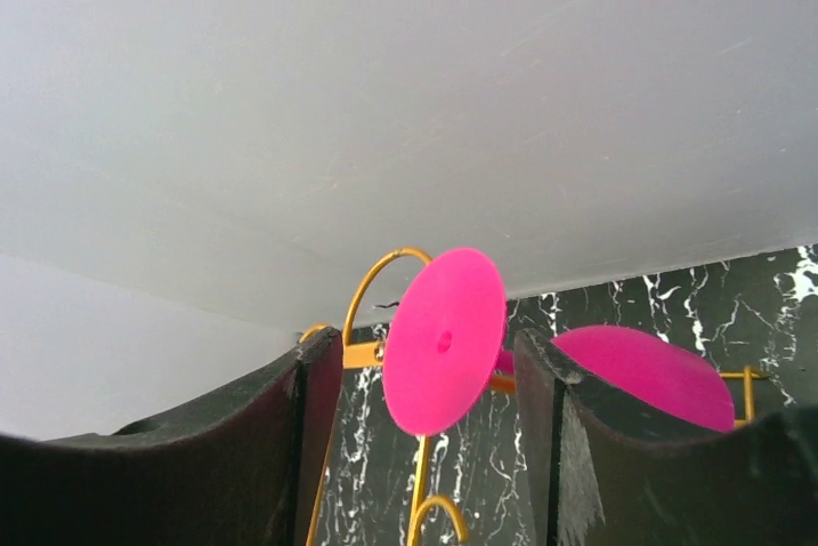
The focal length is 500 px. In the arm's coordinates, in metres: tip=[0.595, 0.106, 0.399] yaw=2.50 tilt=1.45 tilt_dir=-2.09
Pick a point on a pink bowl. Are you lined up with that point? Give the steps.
Pink bowl: at (652, 371)
Where the gripper would land if lowered vertically: (491, 363)
Gap right in the picture ≈ 0.010 m
Gap up in the picture ≈ 0.023 m
Picture right, in the arm's axes = (cos(yaw), sin(yaw)) = (cos(2.50), sin(2.50)) = (-0.801, 0.598)
Picture up, in the arm's axes = (-sin(yaw), cos(yaw)) = (-0.598, -0.801)
Move = gap right · picture right + gap up · picture up = 0.010 · (-0.801, 0.598) + 0.023 · (-0.598, -0.801) = (-0.022, -0.012) m
Goal = tip + move = (0.595, 0.106) + (-0.022, -0.012) = (0.573, 0.094) m
Length of the move = √((-0.022)² + (-0.012)²) = 0.025 m
Lined up (within 0.02 m)? 0.025 ≥ 0.02, so no
